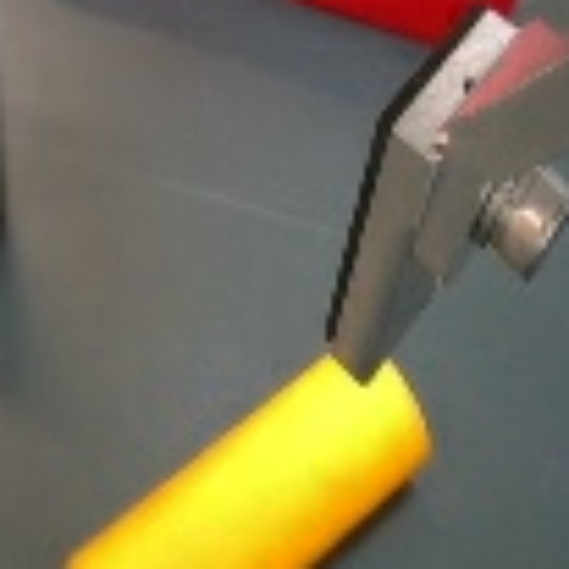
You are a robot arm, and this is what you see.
How far does the camera sit from the spot at pixel column 417, row 394? 278 millimetres
How far does the camera sit from the spot at pixel column 555, row 334? 299 millimetres
How far does the camera sit from the spot at pixel column 544, row 301? 304 millimetres
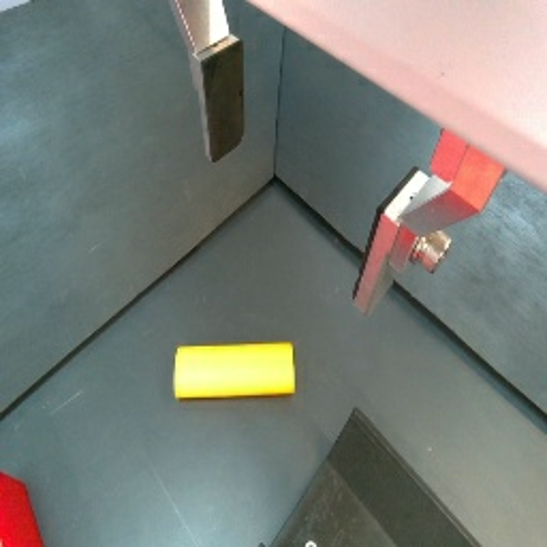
How far does the camera sit from the spot at pixel column 456, row 422? 281 millimetres
How far does the camera sit from the spot at pixel column 449, row 255? 312 millimetres
How far does the camera sit from the spot at pixel column 150, row 520? 248 millimetres
